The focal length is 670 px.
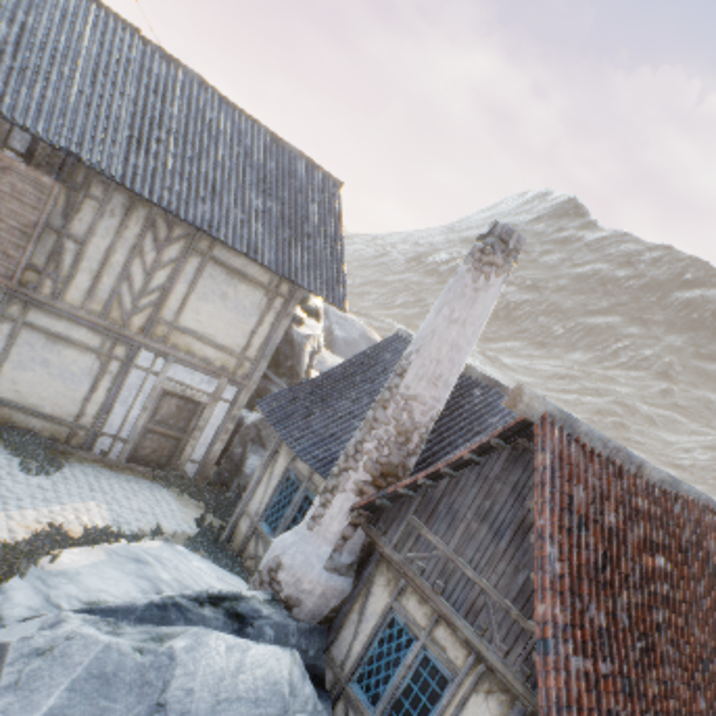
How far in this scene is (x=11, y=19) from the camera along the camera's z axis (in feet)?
47.5

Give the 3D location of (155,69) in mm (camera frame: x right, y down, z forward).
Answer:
(-4366, -6212, 16810)

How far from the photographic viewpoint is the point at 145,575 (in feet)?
36.7

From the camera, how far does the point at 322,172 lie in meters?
19.7

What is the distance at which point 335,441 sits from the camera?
13085 mm

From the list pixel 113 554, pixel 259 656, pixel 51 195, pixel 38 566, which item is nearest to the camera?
pixel 259 656

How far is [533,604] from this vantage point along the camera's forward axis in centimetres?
737

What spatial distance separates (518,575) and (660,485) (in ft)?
11.8

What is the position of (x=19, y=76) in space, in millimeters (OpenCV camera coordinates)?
(-5949, -4873, 13835)

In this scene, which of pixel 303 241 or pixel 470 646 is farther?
pixel 303 241

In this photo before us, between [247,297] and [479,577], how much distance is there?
34.2 ft

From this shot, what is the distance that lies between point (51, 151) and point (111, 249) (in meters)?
1.98

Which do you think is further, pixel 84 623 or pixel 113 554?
pixel 113 554

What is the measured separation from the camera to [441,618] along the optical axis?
336 inches

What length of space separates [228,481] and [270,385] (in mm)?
3665

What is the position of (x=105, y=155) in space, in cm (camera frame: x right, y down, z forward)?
(-471, -369, 1424)

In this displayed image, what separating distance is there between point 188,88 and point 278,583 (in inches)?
483

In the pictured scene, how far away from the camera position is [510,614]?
7.51 m

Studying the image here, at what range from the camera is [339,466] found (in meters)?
10.5

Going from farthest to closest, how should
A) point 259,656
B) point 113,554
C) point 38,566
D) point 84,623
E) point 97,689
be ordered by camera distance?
1. point 113,554
2. point 38,566
3. point 259,656
4. point 84,623
5. point 97,689

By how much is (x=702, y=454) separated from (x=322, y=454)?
6479 cm

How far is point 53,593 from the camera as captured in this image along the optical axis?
9427 millimetres

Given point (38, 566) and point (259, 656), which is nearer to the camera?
point (259, 656)
